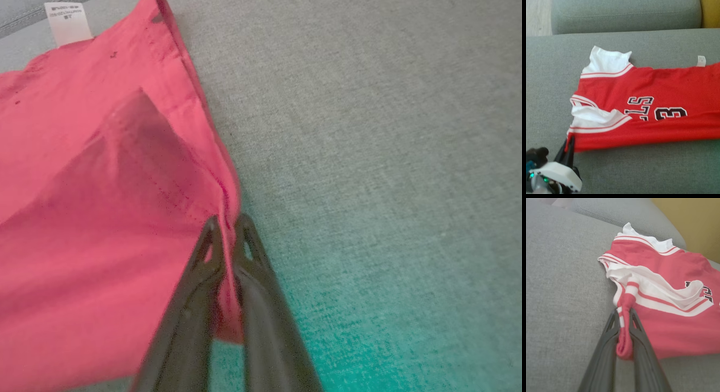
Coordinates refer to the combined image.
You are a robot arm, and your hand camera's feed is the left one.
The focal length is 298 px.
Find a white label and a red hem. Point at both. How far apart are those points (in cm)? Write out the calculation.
White label: at (68, 21), depth ≈ 21.3 cm
Red hem: at (231, 205), depth ≈ 11.1 cm
Gap across the image ≈ 17.7 cm
Depth gap = 21.3 - 11.1 = 10.2 cm
Total distance = √(gap across the image² + depth gap²) = √(17.7² + 10.2²) = 20.4 cm
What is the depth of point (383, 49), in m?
0.157
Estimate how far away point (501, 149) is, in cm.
11.9
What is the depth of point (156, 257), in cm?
11.7
